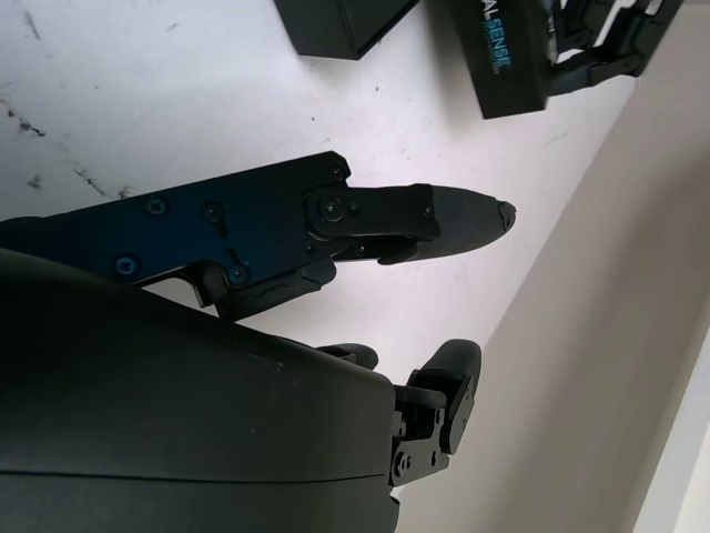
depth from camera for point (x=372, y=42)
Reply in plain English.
Looking through the camera, point (x=372, y=42) is about 18.4 cm away.

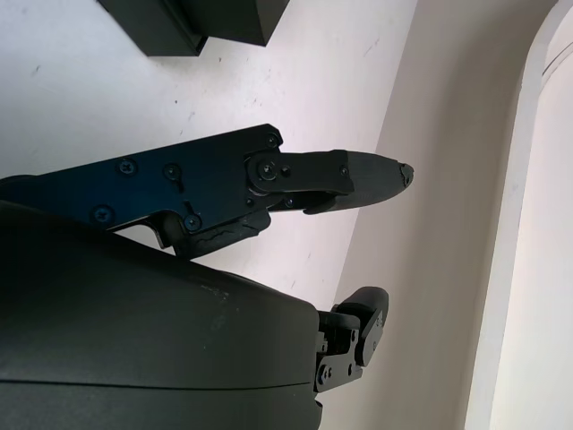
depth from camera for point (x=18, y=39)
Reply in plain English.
Looking through the camera, point (x=18, y=39) is about 14.4 cm away.

